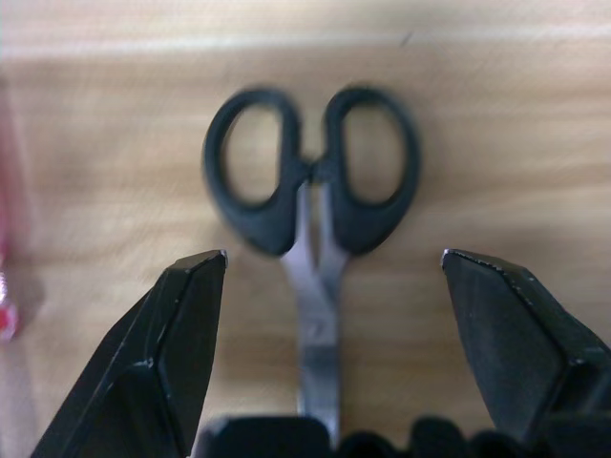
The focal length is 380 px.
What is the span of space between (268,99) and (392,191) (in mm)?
46

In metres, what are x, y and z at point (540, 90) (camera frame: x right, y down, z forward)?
(0.070, -0.042, 0.111)

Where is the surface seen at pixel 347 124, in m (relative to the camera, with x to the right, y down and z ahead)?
(0.012, -0.032, 0.112)

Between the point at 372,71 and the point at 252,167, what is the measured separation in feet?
0.153

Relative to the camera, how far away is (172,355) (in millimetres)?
67

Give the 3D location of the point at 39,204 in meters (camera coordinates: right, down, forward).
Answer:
(-0.084, -0.008, 0.117)

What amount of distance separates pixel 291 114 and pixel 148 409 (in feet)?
0.274

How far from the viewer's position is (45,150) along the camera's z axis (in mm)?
118

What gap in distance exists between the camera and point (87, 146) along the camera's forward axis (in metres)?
0.118

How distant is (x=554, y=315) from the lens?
69mm

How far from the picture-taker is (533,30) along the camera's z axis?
4.39 inches

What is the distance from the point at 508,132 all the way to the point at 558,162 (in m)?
0.017

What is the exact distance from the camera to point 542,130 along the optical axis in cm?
11.0

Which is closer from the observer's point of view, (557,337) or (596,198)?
(557,337)

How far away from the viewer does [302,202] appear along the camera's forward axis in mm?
106

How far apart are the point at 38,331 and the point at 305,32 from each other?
124mm

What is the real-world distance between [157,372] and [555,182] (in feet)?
0.374

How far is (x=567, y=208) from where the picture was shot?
108 millimetres

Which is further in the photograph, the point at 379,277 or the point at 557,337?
the point at 379,277

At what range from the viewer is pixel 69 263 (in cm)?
11.6
